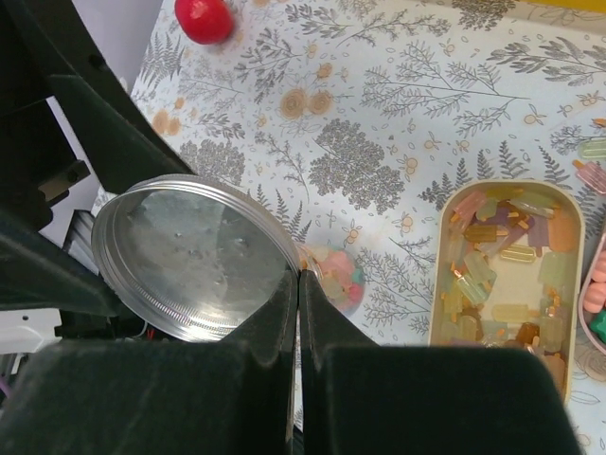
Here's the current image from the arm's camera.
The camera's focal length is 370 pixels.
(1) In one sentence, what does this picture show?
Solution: A dark robot gripper holds a round metal-rimmed lid above a table with a floral-patterned cover, where a red object and containers of colourful small pieces can be seen.
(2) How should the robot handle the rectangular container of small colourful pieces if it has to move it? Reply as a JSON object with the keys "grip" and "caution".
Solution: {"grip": "hold it firmly by the rim or opposite sides", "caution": "keep it level so the loose pieces do not spill"}
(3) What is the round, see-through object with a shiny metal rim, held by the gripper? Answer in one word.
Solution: Lid
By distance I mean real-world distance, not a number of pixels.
(4) What is the direct line distance between the spot at pixel column 355, row 243 and the spot at pixel column 331, row 144? A rough figure will do.
Solution: About 119mm
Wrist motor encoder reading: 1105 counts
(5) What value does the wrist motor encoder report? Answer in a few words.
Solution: 1105 counts
